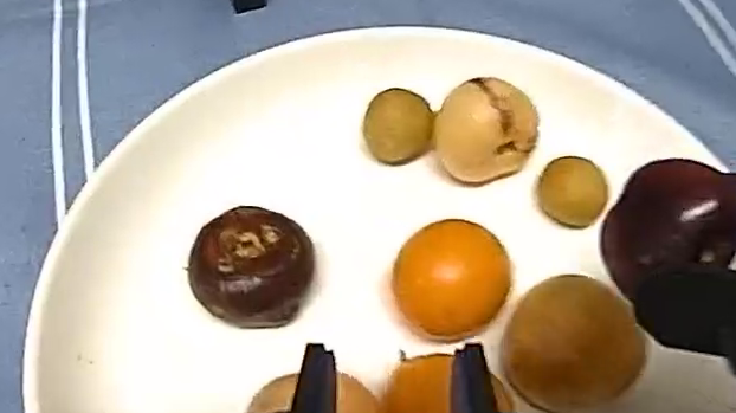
If someone blew on the white plate at (136, 380) from the side facing the middle of the photo, which way would it drift in the image, right or left?
=> left
Which side edge of the image, left or right, would the white plate at (136, 380) reach first if pushed sideways along the shortest route out?
=> left
